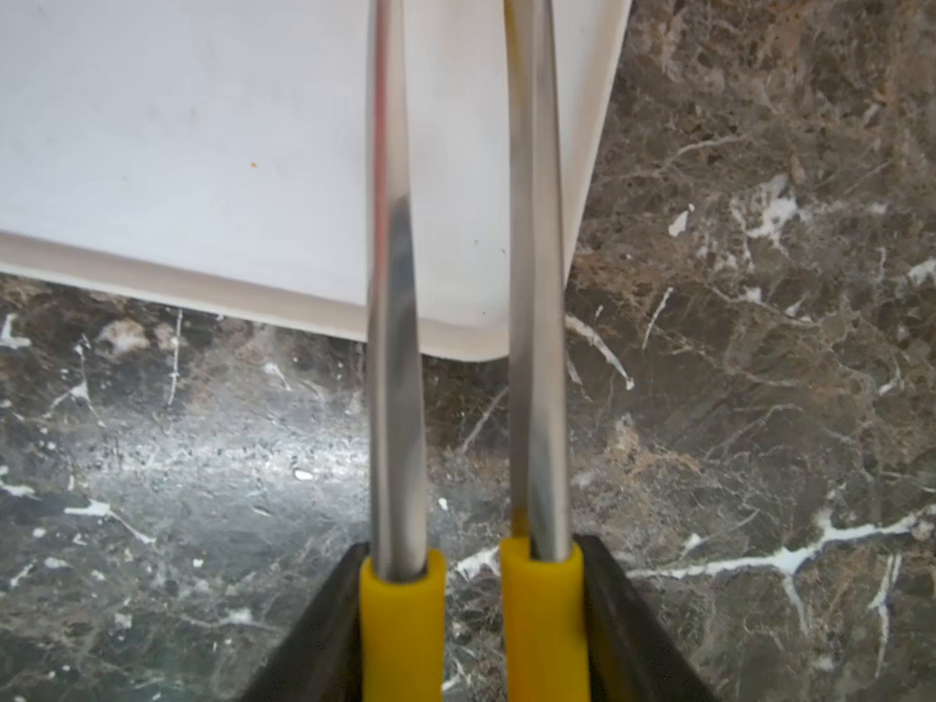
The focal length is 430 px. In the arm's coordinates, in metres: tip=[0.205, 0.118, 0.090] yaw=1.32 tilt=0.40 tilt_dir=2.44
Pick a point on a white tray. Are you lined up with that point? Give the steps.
White tray: pixel (88, 74)
Where the gripper would land: (477, 560)
Gap right in the image ~ -0.112 m
Gap up in the image ~ 0.117 m
Image right, in the arm's axes = (cos(yaw), sin(yaw)) = (cos(1.32), sin(1.32)) = (0.248, 0.969)
Image up, in the arm's axes = (-sin(yaw), cos(yaw)) = (-0.969, 0.248)
Move = gap right * image right + gap up * image up = -0.112 * (0.248, 0.969) + 0.117 * (-0.969, 0.248) = (-0.141, -0.080) m
New position = tip + move = (0.205, 0.118) + (-0.141, -0.080) = (0.064, 0.038) m
Distance to move = sqrt((-0.141)**2 + (-0.080)**2) = 0.162 m
Lined up (within 0.02 m)? 0.162 >= 0.02, so no
